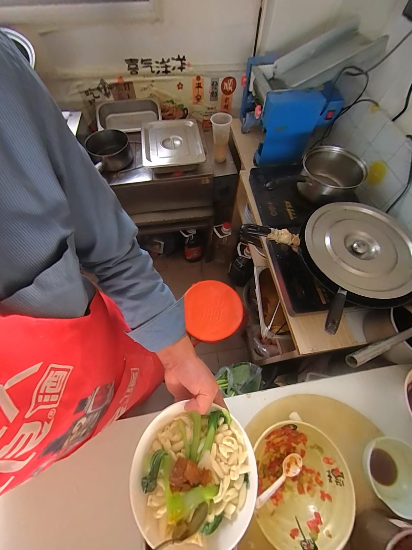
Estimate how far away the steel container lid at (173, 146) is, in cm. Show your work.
Opposite edges: (141, 149), (204, 149)
Real size ~ 28.0 cm
Size in the image = 204 - 141 = 63 px
Focal length ~ 210 px
Depth = focal length * real size / size in the image = 210 * 28.0 / 63 = 93.3 cm
